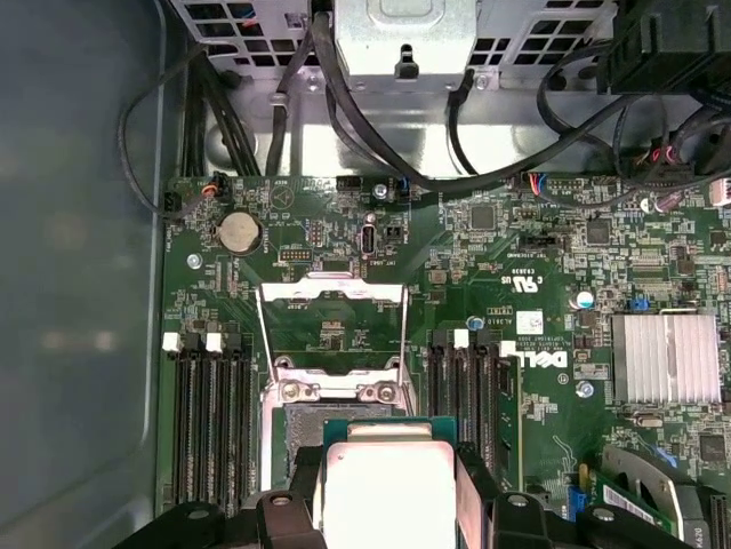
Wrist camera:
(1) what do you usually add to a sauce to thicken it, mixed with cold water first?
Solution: cornstarch
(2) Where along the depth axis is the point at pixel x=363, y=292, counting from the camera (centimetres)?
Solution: 22.5 cm.
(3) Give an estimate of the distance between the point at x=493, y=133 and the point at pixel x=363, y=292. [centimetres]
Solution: 11.4 cm.
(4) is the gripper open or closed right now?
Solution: closed around a square chip
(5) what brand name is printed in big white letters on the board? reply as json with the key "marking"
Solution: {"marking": "DELL"}
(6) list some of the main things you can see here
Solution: circuit board, coin battery, black cables, memory slots, heatsink, metal case
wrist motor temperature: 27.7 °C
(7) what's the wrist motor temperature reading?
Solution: 27.7 °c
